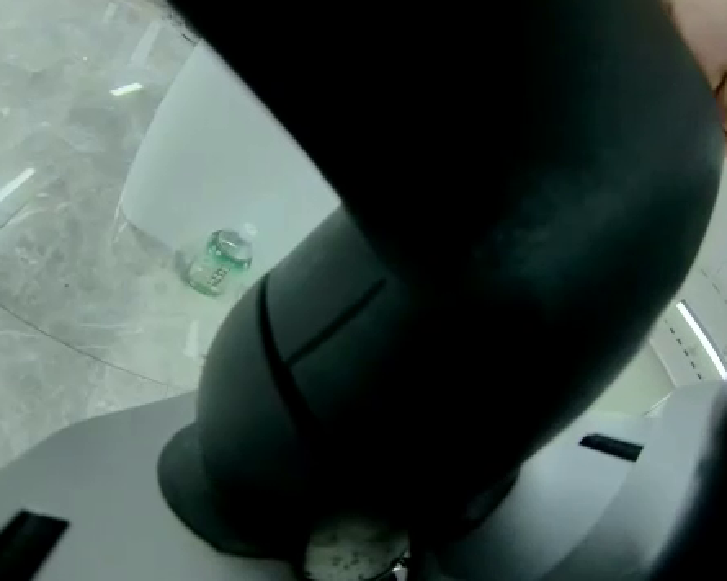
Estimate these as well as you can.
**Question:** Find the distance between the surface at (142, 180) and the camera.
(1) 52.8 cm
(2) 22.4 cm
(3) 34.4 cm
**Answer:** (3) 34.4 cm

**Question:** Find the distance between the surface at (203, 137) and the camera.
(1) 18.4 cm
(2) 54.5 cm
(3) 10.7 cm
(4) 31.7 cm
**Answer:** (4) 31.7 cm

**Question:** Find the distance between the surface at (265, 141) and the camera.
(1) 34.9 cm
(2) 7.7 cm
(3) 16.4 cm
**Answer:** (1) 34.9 cm

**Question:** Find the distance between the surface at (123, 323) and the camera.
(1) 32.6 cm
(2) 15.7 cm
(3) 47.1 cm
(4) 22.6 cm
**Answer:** (1) 32.6 cm

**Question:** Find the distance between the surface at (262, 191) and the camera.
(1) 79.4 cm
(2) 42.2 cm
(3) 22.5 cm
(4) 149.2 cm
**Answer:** (2) 42.2 cm

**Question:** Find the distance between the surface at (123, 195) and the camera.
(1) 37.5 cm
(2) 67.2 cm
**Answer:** (1) 37.5 cm

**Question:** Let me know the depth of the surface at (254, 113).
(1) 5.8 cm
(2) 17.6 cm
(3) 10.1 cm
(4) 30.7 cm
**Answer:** (4) 30.7 cm

